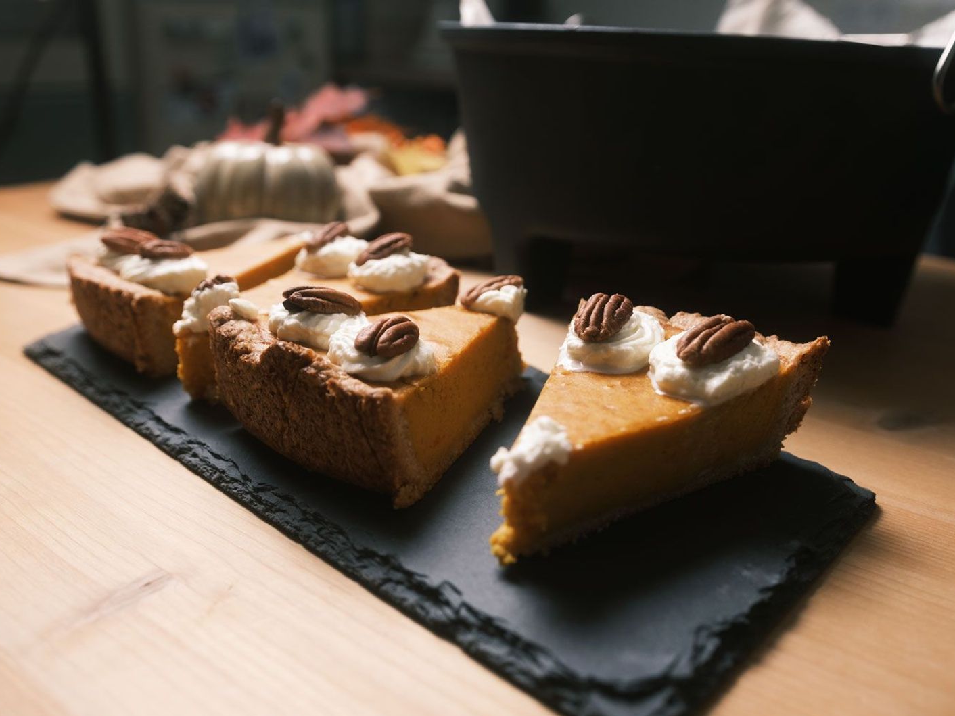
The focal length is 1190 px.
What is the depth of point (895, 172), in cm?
51.8
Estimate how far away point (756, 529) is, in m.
0.40
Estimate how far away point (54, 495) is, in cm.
42.1
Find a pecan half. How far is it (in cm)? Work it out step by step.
Pixel: (320, 301)
Endpoints: (285, 297), (360, 305)
Apparent size = sqrt((360 - 285)**2 + (305 - 297)**2) = 75 px
True size ~ 2.7 cm
Distance = focal length * true size / apparent size = 1190 * 2.7 / 75 = 42.8 cm
